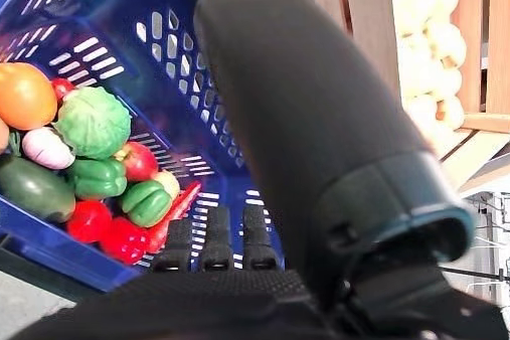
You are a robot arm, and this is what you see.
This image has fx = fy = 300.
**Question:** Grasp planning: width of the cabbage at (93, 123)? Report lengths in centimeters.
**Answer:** 9.3 cm

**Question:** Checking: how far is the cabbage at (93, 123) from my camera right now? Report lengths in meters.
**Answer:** 0.412 m

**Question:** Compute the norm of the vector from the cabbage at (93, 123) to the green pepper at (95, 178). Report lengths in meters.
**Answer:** 0.088 m

